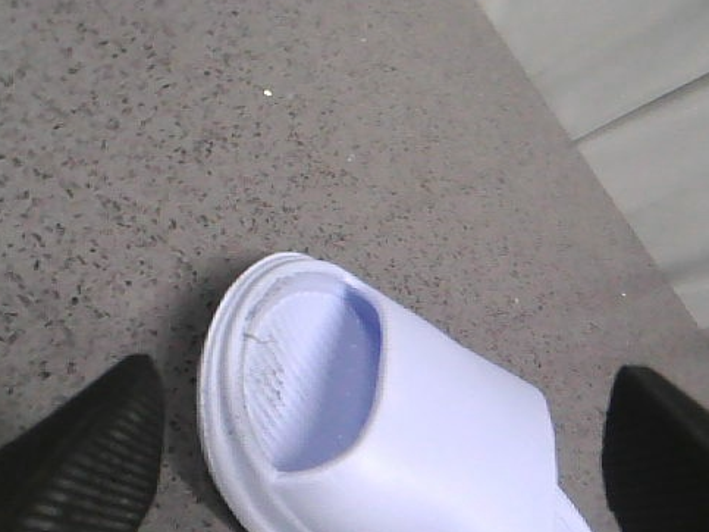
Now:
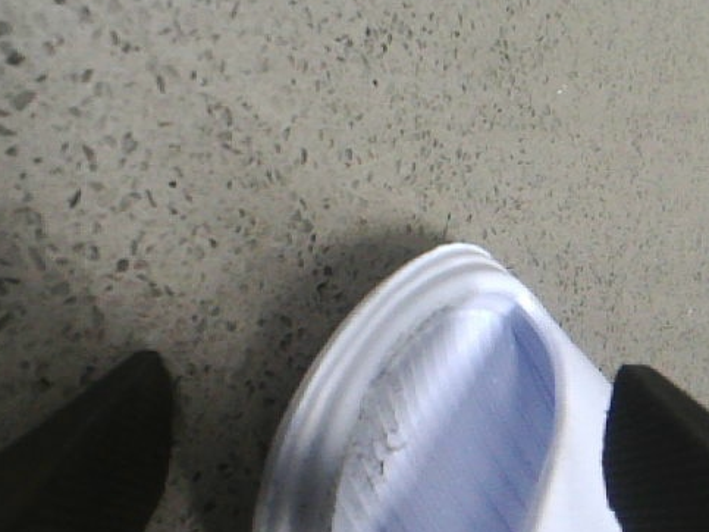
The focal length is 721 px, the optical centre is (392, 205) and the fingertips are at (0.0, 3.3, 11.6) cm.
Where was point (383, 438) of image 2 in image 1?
[272, 373]
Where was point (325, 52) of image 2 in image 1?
[168, 159]
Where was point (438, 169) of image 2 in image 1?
[272, 221]
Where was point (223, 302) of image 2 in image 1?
[144, 318]
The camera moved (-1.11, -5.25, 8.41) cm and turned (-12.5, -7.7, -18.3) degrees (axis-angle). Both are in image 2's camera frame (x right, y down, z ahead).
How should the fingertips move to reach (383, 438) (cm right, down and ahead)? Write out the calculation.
Match in image 1: (272, 373)
Lens distortion: small
With the camera's turn undone = (272, 373) rotated by (12.5, 7.7, 18.3) degrees = (350, 185)
Shift in y = 185 - 438 = -253 px
Pixels from centre = 185 - 205 = -20 px
Depth = (focal length * move down - pixels from centre * move ahead) / shift = (721 * (-5.25) - (-20) * 8.41) / (-253) = (-3785.25 - (-168.2)) / (-253) = -3617.05 / (-253) = 14.3 cm
Right of the camera = (x - centre x) * depth / focal length = (383 - 392) * 14.3 / 721 = -0.2 cm
Down from the camera = (y - centre y) * depth / focal length = (438 - 205) * 14.3 / 721 = 4.6 cm
Offset = (right, down, depth) - fingertips = (-0.2, 4.6, 14.3) - (0.0, 3.3, 11.6) = (-0.2, 1.3, 2.7) cm
If I closed now, would that point be between the fingertips? no
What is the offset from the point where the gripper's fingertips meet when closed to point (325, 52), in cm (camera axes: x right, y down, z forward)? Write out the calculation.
Match in image 1: (168, 159)
Lens distortion: small
With the camera's turn undone = (168, 159) rotated by (12.5, 7.7, 18.3) degrees = (312, -53)
Shift in y = -53 - 52 = -105 px
Pixels from centre = -53 - 205 = -258 px
Depth = (focal length * move down - pixels from centre * move ahead) / shift = (721 * (-5.25) - (-258) * 8.41) / (-105) = (-3785.25 - (-2169.78)) / (-105) = -1615.47 / (-105) = 15.4 cm
Right of the camera = (x - centre x) * depth / focal length = (325 - 392) * 15.4 / 721 = -1.4 cm
Down from the camera = (y - centre y) * depth / focal length = (52 - 205) * 15.4 / 721 = -3.3 cm
Offset = (right, down, depth) - fingertips = (-1.4, -3.3, 15.4) - (0.0, 3.3, 11.6) = (-1.4, -6.6, 3.8) cm
If I closed now, would that point be between the fingertips? no
